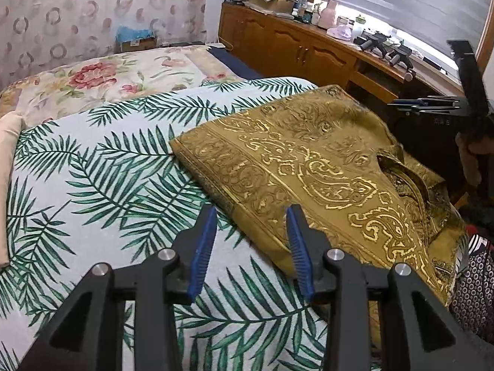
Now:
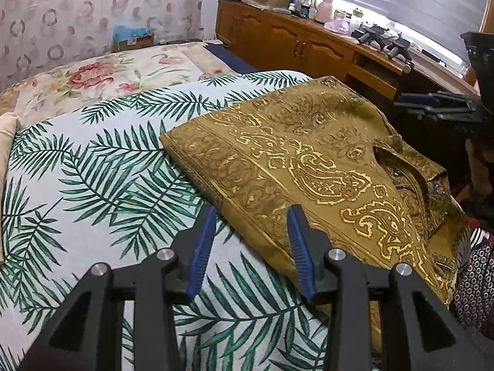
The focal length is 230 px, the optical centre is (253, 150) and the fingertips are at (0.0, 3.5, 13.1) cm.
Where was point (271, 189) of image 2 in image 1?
[281, 195]
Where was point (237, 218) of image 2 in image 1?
[248, 223]
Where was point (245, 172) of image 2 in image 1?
[256, 178]
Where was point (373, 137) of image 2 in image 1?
[376, 146]
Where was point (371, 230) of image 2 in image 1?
[377, 234]
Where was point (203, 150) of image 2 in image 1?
[214, 156]
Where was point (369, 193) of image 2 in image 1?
[374, 199]
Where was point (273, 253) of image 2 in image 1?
[283, 257]
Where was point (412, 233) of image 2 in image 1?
[415, 238]
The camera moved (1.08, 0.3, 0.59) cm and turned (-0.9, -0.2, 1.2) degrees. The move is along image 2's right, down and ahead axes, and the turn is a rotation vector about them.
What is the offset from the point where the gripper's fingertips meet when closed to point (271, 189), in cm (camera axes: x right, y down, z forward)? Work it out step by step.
Match in image 1: (281, 195)
Lens distortion: small
Corrected for the turn = (281, 195) rotated by (0.9, 0.2, -1.2) degrees = (283, 191)
Parallax in x = 283 - 271 = 12 px
Pixels from centre = 283 - 253 = 30 px
Depth = (focal length · move right - pixels from centre · move ahead) / parallax = (230 · 1.08 - 30 · 0.59) / 12 = (248.4 - 17.7) / 12 = 230.7 / 12 = 19.2 cm
Right of the camera = (x - centre x) · depth / focal length = (271 - 253) · 19.2 / 230 = 1.5 cm
Down from the camera = (y - centre y) · depth / focal length = (189 - 150) · 19.2 / 230 = 3.3 cm
From the fingertips = (right, down, depth) - fingertips = (1.5, 3.3, 19.2) - (0.0, 3.5, 13.1) = (1.5, -0.2, 6.1) cm
Would closing now pinch that exact spot? no
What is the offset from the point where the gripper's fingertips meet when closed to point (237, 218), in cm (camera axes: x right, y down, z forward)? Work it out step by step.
Match in image 1: (248, 223)
Lens distortion: too large to triangulate
Depth ≈ 19.2 cm
Right of the camera = (x - centre x) · depth / focal length = (237 - 253) · 19.2 / 230 = -1.3 cm
Down from the camera = (y - centre y) · depth / focal length = (218 - 150) · 19.2 / 230 = 5.7 cm
From the fingertips = (right, down, depth) - fingertips = (-1.3, 5.7, 19.2) - (0.0, 3.5, 13.1) = (-1.3, 2.2, 6.1) cm
Would closing now pinch that exact spot? no
